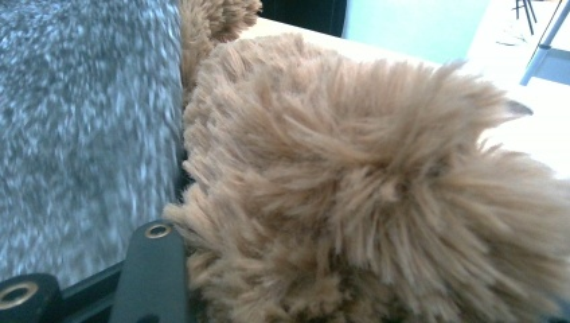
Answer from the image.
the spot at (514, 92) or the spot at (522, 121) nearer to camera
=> Going with the spot at (522, 121).
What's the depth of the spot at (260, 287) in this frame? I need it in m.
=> 0.068 m from the camera.
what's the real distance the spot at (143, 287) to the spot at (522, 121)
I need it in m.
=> About 0.370 m.
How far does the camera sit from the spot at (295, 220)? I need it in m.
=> Maybe 0.068 m.
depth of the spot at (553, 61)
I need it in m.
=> Approximately 1.353 m.
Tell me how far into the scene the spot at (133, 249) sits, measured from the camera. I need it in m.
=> Depth: 0.074 m.
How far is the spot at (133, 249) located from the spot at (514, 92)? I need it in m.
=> Somewhere around 0.446 m.
